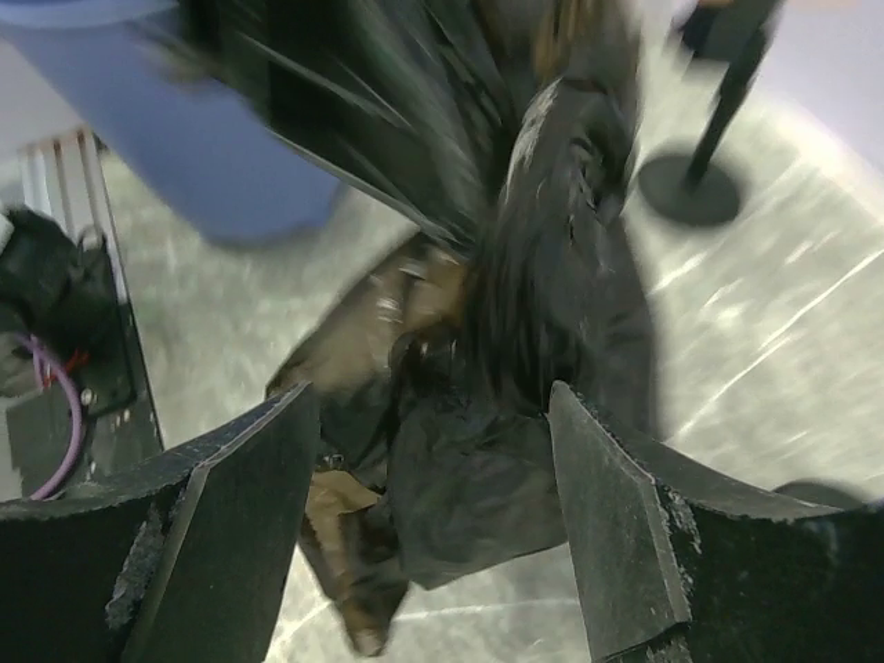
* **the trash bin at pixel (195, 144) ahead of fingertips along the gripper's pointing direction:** 30.7 centimeters
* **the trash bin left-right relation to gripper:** Left
